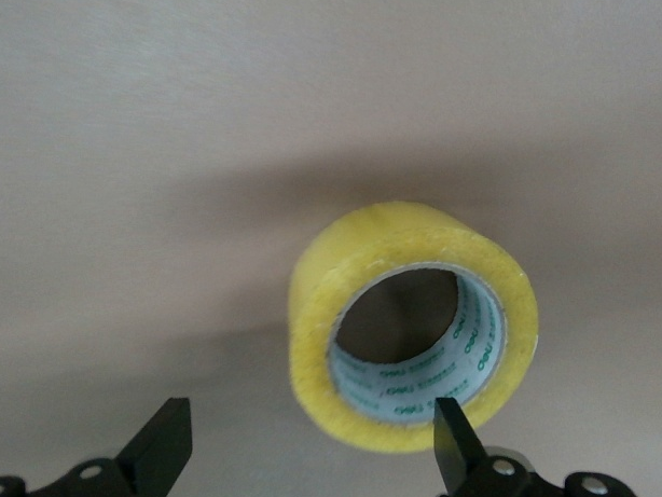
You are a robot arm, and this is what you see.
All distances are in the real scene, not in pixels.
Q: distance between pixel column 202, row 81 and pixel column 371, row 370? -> about 16.6cm
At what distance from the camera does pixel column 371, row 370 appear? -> about 22.9cm
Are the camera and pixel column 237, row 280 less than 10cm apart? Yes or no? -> no
